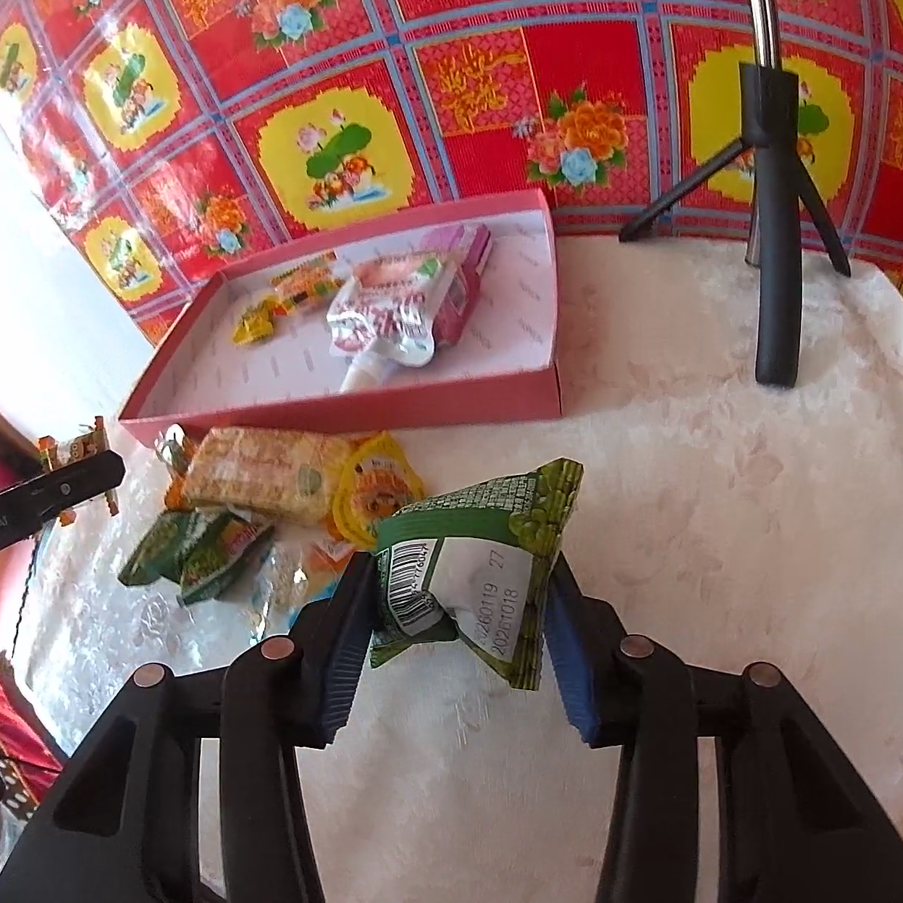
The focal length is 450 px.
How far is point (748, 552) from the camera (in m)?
0.133
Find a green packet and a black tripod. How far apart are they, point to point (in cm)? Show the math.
Green packet: at (465, 561), depth ~ 9.6 cm
Black tripod: at (783, 182), depth ~ 13.7 cm
Difference in the image plane ~ 20.8 cm
Depth difference = 13.7 - 9.6 = 4.1 cm
Distance = sqrt(difference in the image plane**2 + depth difference**2) = sqrt(20.8**2 + 4.1**2) = 21.2 cm
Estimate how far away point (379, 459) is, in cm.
17.7
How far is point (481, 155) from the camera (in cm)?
23.8
